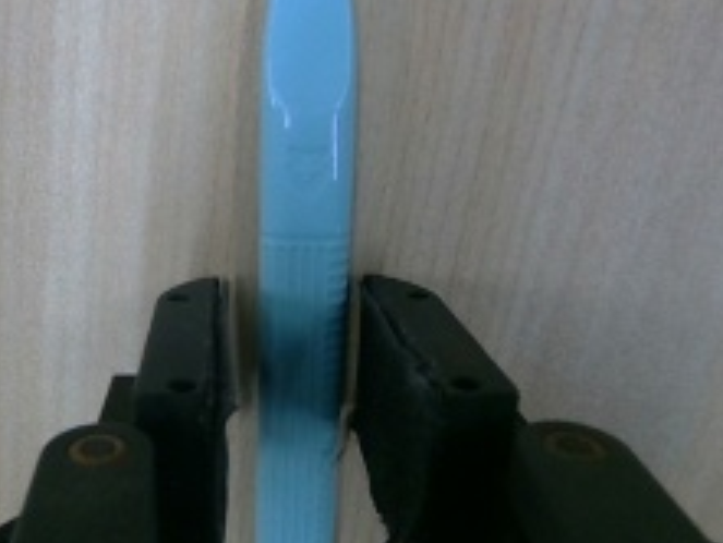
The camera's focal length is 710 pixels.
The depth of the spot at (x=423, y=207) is 10.6 cm.
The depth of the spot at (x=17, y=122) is 9.5 cm.
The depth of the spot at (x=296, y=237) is 10.0 cm.
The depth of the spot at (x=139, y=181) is 10.0 cm.
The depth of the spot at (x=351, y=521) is 12.3 cm.
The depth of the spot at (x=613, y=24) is 10.1 cm.
